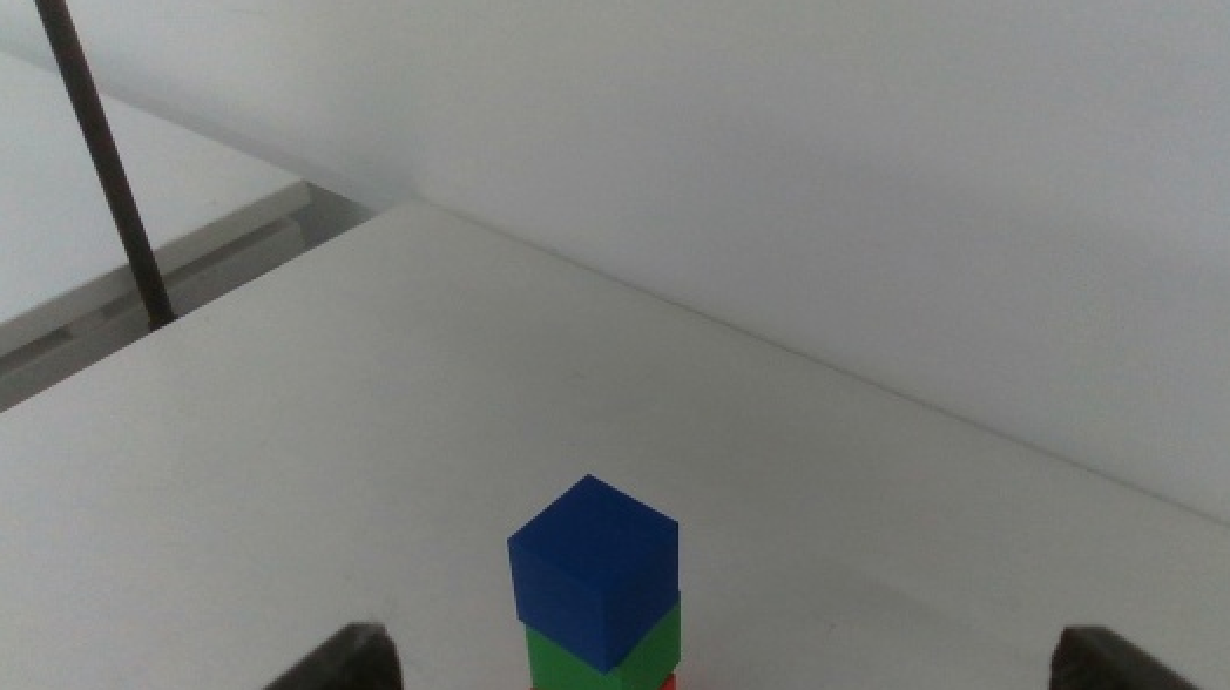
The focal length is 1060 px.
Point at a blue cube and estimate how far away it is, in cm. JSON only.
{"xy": [592, 552], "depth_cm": 41.9}
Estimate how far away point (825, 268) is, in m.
0.717
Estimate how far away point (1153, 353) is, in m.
0.611
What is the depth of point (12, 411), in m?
0.716
